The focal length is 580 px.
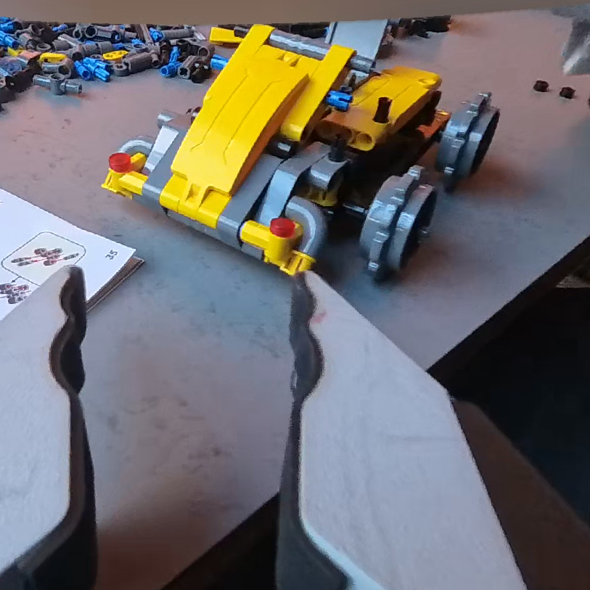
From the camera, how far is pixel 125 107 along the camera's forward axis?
0.28 m

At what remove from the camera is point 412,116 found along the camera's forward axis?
0.25 metres

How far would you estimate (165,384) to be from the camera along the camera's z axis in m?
0.17

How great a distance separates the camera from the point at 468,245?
0.829ft

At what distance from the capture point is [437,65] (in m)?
0.39

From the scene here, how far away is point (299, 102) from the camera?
20.5 centimetres

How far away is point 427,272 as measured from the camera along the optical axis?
233 mm

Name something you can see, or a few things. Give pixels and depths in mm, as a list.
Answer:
- grey table [173,387]: 166 mm

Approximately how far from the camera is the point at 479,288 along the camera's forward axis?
23.3 centimetres
